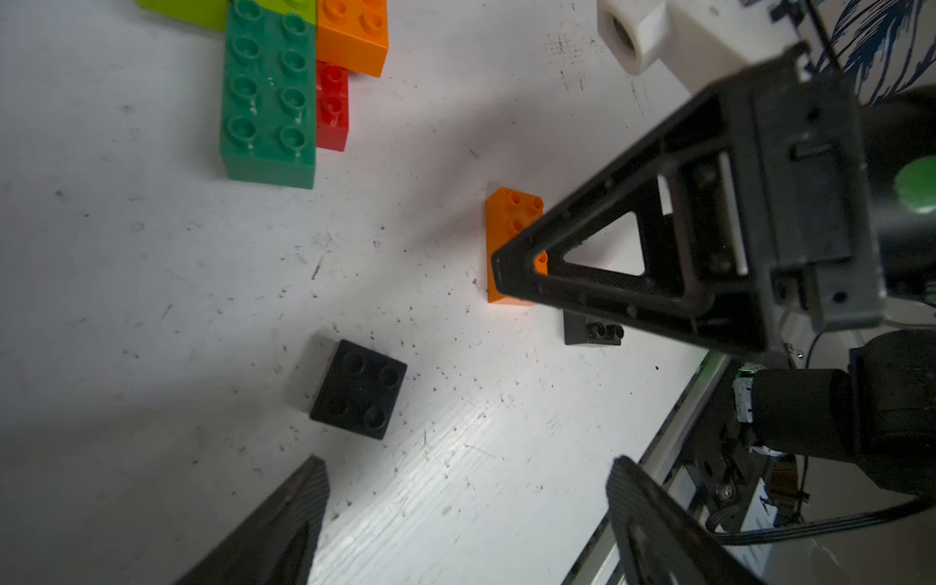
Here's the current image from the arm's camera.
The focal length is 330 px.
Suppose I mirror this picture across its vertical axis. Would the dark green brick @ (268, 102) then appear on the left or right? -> right
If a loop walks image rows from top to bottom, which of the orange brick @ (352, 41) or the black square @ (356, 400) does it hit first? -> the orange brick
